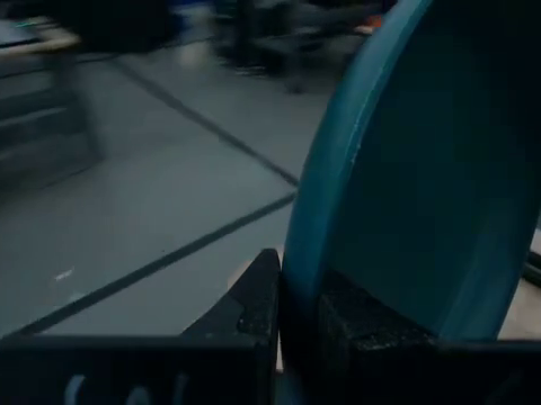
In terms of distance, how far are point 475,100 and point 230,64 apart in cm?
461.8

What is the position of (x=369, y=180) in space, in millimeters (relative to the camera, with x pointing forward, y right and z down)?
(135, 36, -8)

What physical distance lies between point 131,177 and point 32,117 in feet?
2.907

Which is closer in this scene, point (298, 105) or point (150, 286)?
point (150, 286)

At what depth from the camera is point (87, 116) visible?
2.548 m

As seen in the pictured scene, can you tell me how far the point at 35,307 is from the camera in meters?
1.596

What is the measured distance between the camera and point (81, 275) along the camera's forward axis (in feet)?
5.786

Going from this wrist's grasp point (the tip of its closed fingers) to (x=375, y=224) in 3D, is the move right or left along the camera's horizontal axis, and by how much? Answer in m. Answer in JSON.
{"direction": "right", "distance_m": 0.035}

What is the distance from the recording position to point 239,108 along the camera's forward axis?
136.27 inches

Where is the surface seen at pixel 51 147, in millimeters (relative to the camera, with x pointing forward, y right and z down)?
(2712, -1675, -417)

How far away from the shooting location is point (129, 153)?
271.3cm

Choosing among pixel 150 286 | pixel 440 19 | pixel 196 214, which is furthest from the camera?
pixel 196 214

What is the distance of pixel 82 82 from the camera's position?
3.827m

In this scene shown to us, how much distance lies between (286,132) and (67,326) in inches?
86.57

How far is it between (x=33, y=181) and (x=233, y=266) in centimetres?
155.0

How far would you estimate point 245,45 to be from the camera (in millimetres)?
4112

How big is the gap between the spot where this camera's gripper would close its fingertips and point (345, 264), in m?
0.030

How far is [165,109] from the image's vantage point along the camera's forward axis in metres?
3.385

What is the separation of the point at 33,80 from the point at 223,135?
4.573 ft

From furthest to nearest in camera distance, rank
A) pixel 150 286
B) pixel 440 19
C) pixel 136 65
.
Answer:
pixel 136 65, pixel 150 286, pixel 440 19

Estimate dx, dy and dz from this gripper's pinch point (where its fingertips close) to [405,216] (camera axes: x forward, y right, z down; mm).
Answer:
(48, 51, -14)

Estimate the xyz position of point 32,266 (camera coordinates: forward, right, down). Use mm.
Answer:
(1793, -1212, 324)

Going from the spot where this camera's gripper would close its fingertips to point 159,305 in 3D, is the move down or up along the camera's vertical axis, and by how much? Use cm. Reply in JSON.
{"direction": "down", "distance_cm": 45.3}

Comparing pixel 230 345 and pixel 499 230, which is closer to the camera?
pixel 230 345

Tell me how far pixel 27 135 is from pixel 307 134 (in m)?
2.155

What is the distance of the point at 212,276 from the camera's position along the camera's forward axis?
5.892 ft

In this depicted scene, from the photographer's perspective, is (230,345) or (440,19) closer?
(230,345)
